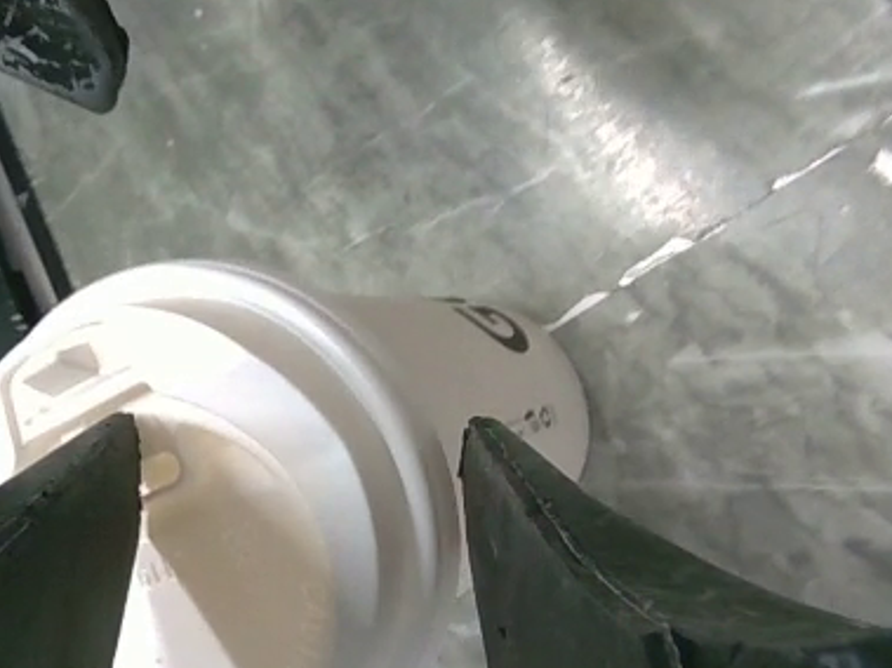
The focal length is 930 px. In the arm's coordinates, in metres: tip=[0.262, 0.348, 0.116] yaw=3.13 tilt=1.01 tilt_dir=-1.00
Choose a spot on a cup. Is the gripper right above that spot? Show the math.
Cup: at (302, 415)
Spot straight below the gripper: (300, 436)
Gap right in the picture ~ 0.009 m
Gap up in the picture ~ 0.006 m
Picture right, in the arm's axes = (cos(yaw), sin(yaw)) = (cos(3.13), sin(3.13)) = (-1.000, 0.012)
Picture up, in the arm's axes = (-sin(yaw), cos(yaw)) = (-0.012, -1.000)
Move = gap right * picture right + gap up * picture up = 0.009 * (-1.000, 0.012) + 0.006 * (-0.012, -1.000) = (-0.009, -0.006) m
New position = tip + move = (0.262, 0.348) + (-0.009, -0.006) = (0.253, 0.342) m
Length of the move = sqrt((-0.009)**2 + (-0.006)**2) = 0.011 m
Lined up (within 0.02 m)? 0.011 < 0.02, so yes
